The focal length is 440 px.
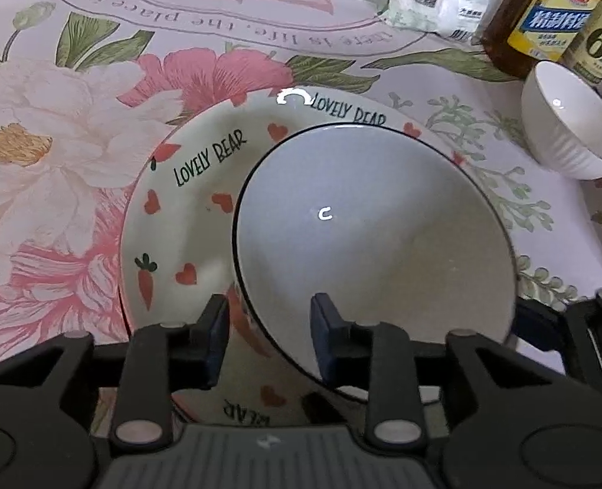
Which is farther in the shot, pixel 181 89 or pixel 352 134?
pixel 181 89

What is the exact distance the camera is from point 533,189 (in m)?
0.338

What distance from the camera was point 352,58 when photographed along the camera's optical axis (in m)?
0.348

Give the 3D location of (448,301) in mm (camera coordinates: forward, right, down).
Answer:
(175, 61, 24)

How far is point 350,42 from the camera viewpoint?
1.180ft

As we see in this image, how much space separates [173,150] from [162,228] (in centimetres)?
3.9

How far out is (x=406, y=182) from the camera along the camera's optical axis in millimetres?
185

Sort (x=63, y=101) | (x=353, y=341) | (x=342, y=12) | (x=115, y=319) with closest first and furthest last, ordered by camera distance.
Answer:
1. (x=353, y=341)
2. (x=115, y=319)
3. (x=63, y=101)
4. (x=342, y=12)

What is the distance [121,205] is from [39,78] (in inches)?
5.07

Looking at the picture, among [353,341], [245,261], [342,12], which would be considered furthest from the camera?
[342,12]

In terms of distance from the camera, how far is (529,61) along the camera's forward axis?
39.6cm

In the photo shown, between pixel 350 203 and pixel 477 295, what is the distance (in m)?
0.066

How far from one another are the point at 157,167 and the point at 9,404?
6.01 inches

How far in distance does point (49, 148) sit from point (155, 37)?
12.9cm

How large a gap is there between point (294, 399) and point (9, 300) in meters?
0.153

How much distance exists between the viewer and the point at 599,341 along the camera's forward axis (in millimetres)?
160

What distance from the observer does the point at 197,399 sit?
0.157 metres

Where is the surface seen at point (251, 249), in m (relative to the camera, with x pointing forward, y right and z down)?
(0.157, -0.018, 0.002)

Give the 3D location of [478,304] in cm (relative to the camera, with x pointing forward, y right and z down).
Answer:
(16.6, 7.1, 2.5)

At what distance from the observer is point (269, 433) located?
0.063m

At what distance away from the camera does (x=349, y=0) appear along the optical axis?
39.9cm

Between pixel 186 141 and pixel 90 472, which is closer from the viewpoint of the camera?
pixel 90 472

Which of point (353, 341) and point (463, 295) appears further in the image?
point (463, 295)
